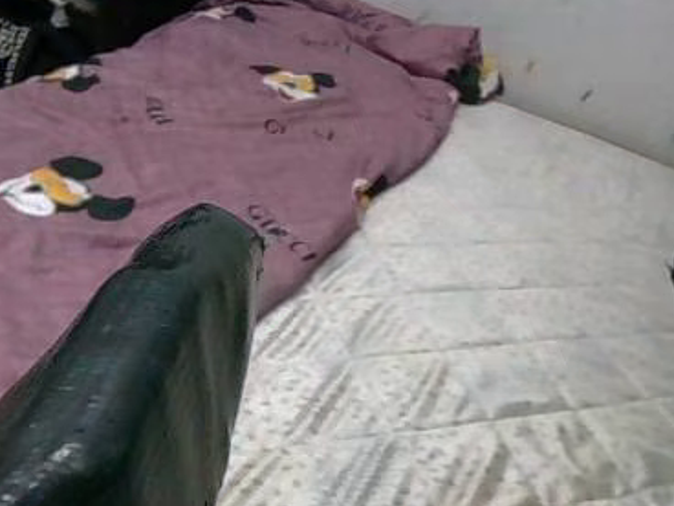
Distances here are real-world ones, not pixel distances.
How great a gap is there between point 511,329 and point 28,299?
1.485 feet

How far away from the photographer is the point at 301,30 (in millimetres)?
1308

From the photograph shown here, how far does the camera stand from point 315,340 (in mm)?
699

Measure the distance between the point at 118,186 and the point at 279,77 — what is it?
394mm

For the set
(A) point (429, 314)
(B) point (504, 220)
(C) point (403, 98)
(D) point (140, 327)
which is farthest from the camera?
(C) point (403, 98)

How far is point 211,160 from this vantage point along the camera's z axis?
88.8 centimetres

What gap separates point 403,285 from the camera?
0.80m

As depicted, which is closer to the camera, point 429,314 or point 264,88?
point 429,314

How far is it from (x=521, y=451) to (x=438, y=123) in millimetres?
633

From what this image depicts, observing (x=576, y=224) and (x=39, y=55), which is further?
(x=39, y=55)

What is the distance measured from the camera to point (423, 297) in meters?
0.79

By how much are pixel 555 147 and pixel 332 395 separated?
0.76 m

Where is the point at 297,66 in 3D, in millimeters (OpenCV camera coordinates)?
(-61, -293, 1177)

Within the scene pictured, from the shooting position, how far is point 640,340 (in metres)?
0.80

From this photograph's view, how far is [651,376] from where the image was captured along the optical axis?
2.471 feet

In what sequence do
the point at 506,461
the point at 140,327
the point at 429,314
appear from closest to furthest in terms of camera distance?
1. the point at 140,327
2. the point at 506,461
3. the point at 429,314

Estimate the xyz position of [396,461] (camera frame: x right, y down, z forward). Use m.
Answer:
(0.048, 0.163, 0.596)

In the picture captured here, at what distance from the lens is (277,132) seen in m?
0.98

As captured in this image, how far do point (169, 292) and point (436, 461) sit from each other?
0.56 meters

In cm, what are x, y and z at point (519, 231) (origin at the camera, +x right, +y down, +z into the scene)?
(23.7, -2.7, 95.4)

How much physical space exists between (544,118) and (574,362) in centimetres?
72.7

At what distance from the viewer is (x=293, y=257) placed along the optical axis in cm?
76.7

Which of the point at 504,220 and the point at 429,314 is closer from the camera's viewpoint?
the point at 429,314
